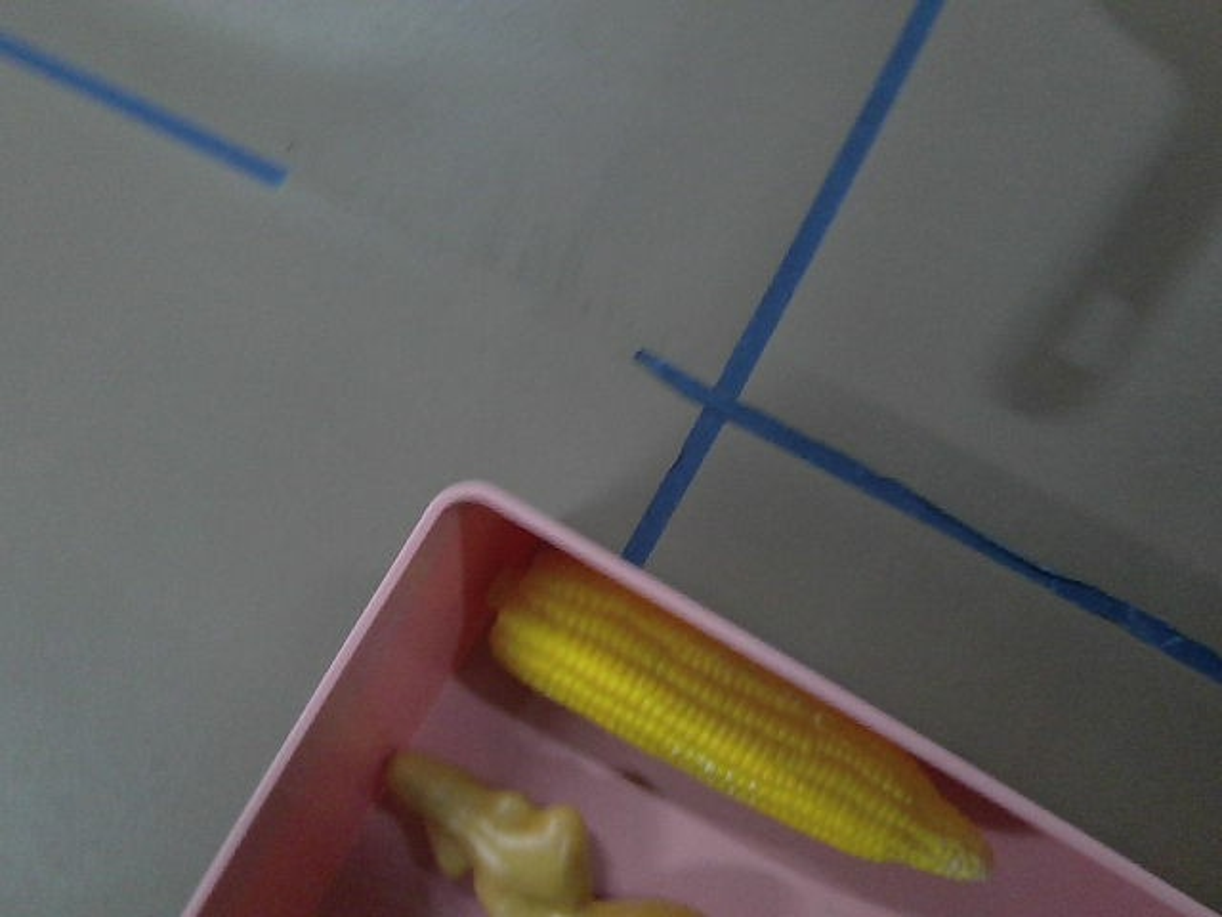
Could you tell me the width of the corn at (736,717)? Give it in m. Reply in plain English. The width across the corn at (736,717) works out to 0.042m.
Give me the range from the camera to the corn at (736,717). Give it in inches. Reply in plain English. Measured from the camera, the corn at (736,717) is 11.2in away.
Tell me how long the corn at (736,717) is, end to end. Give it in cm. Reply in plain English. Measured end to end, the corn at (736,717) is approximately 18.5cm.
